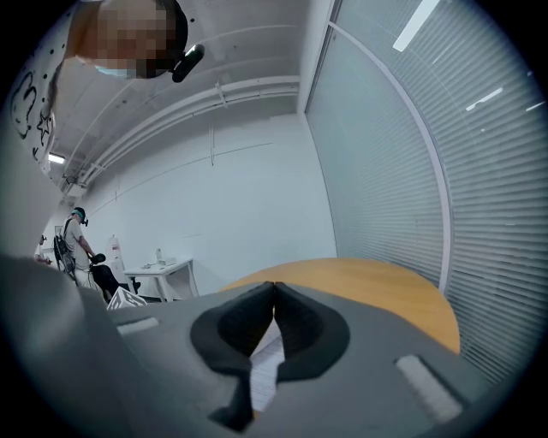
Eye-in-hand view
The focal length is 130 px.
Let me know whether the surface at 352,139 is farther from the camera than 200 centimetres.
no
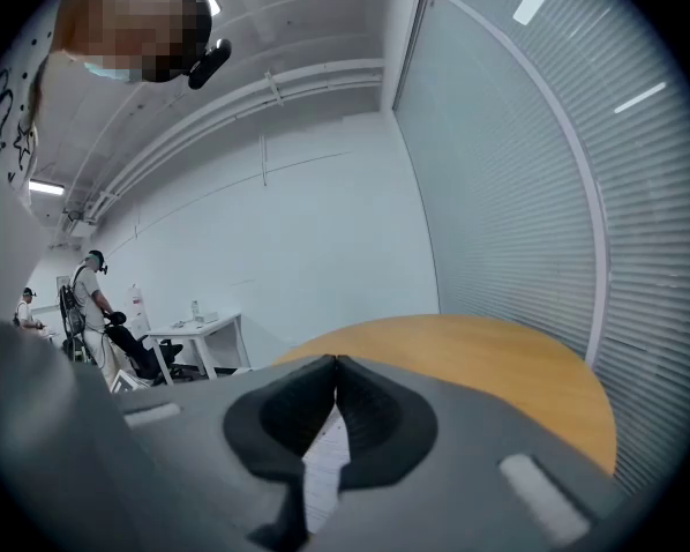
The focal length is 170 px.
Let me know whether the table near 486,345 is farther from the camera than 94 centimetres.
no
